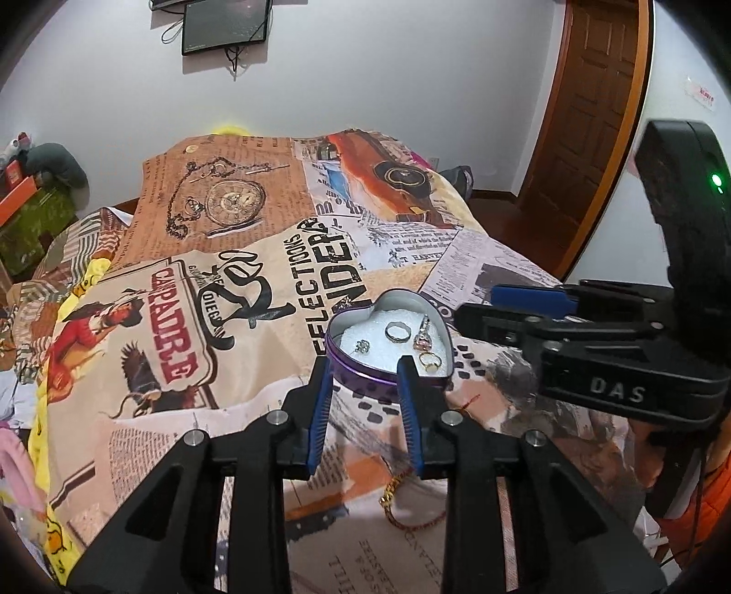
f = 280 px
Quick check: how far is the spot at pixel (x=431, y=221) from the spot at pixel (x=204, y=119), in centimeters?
They're about 120.7cm apart.
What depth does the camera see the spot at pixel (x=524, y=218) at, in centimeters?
Roughly 185.9cm.
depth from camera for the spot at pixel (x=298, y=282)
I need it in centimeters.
It's roughly 27.5cm from the lens.
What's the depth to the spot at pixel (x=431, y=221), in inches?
Roughly 23.6in from the viewpoint.
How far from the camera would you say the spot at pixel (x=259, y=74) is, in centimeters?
Approximately 93.3cm.
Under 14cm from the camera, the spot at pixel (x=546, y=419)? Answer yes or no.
no
